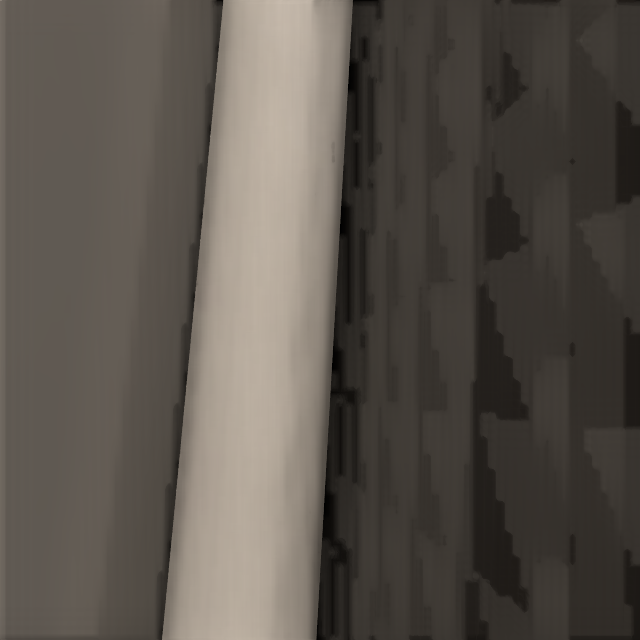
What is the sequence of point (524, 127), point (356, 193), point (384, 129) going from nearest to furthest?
point (524, 127)
point (384, 129)
point (356, 193)

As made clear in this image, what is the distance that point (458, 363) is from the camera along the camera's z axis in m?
0.122

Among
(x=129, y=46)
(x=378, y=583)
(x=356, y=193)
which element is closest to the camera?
(x=129, y=46)

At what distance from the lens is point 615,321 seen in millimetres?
74

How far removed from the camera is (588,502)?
0.251 feet

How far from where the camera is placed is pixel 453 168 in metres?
0.134

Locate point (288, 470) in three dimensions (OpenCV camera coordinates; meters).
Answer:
(-0.015, 0.073, 0.247)

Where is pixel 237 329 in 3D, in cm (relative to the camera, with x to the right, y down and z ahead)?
(-4.0, 0.5, 25.1)

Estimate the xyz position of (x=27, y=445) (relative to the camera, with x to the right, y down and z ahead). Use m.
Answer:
(-0.023, 0.010, 0.040)

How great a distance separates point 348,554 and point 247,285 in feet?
0.428

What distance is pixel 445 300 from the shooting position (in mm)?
132

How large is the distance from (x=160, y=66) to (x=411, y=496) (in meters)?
0.120

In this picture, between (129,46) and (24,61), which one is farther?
(129,46)

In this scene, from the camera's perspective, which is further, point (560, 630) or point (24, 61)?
point (560, 630)

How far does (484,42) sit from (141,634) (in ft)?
0.576

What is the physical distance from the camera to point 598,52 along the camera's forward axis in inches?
3.27

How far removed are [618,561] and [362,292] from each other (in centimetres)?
15.1

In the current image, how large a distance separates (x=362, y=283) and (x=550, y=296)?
12.7 centimetres

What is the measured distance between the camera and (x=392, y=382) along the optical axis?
6.56 inches

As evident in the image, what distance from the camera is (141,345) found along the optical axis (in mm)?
94

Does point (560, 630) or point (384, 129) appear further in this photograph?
point (384, 129)

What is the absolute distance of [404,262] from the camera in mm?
165

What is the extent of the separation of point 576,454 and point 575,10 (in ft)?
0.250
